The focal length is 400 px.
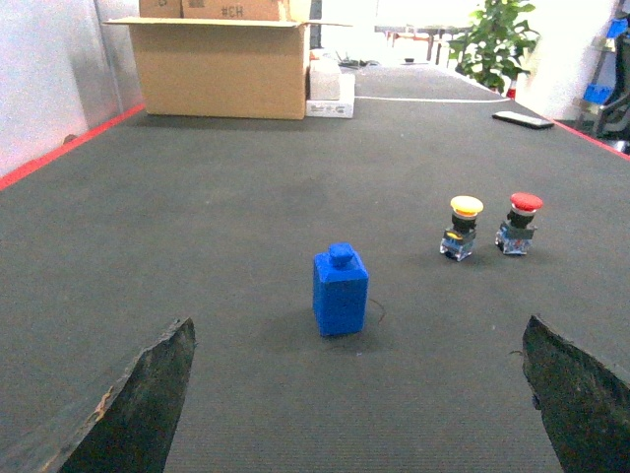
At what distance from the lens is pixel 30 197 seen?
665mm

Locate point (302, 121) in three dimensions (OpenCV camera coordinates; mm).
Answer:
(-59, -348, 1105)

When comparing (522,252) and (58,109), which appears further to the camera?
(58,109)

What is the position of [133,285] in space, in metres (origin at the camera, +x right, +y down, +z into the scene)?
(-0.223, 0.045, 0.464)

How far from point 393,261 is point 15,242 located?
51.2 cm

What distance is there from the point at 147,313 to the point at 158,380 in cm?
37.6

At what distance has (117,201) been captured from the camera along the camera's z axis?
2.157ft

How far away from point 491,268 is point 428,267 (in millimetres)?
80

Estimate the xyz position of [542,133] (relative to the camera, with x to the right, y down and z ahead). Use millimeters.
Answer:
(600, -311, 1082)

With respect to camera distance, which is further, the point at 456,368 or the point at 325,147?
the point at 325,147

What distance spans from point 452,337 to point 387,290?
0.306 feet

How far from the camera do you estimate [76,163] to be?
808 millimetres

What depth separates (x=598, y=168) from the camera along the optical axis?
0.860m

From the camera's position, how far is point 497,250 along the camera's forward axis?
1.773 feet

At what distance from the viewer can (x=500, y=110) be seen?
4.237 ft

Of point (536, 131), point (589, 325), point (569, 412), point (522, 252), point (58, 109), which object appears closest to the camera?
point (569, 412)

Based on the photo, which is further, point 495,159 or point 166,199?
point 495,159

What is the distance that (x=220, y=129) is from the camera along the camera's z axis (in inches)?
40.50

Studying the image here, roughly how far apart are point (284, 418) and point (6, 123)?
79.6 cm

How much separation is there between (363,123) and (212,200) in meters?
0.606

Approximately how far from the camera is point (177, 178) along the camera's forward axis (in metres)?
0.744

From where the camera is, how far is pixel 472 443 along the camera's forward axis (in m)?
0.305

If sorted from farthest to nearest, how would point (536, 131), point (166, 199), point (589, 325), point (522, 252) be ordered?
point (536, 131) > point (166, 199) > point (522, 252) > point (589, 325)
